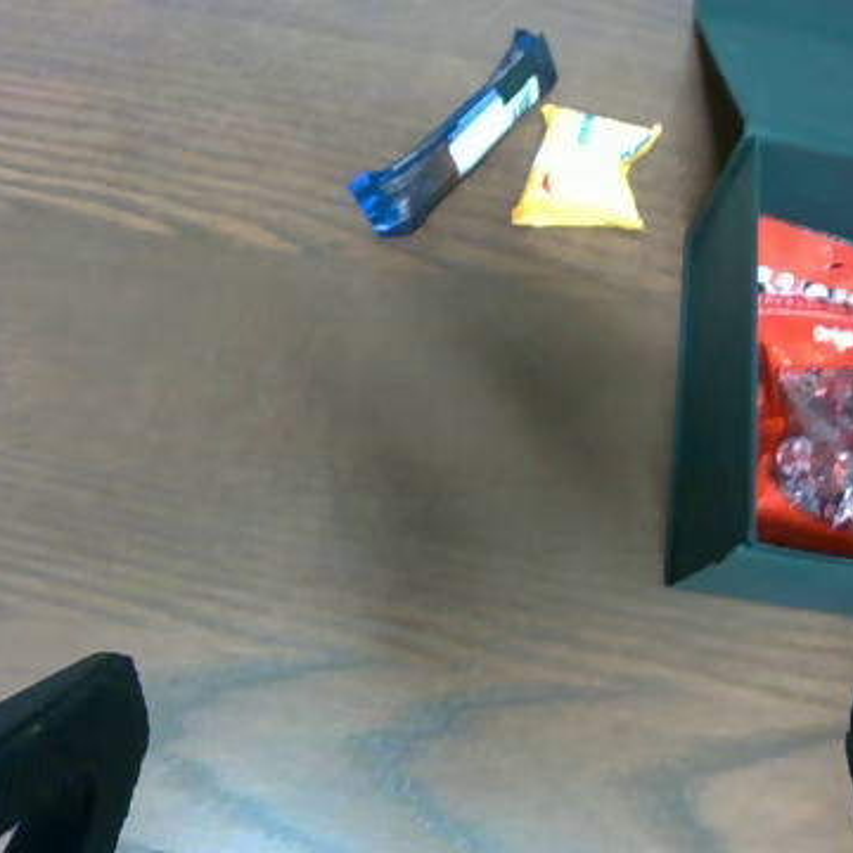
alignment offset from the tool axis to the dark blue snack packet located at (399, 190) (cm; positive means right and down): [-4.3, -1.4]
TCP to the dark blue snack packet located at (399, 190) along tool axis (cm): 29.9
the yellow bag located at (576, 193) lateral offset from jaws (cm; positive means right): 4.0
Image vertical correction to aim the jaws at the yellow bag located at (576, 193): up
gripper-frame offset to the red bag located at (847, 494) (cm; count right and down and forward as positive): [14.3, 8.8, 19.6]
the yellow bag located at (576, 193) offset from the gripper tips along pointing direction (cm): 31.2
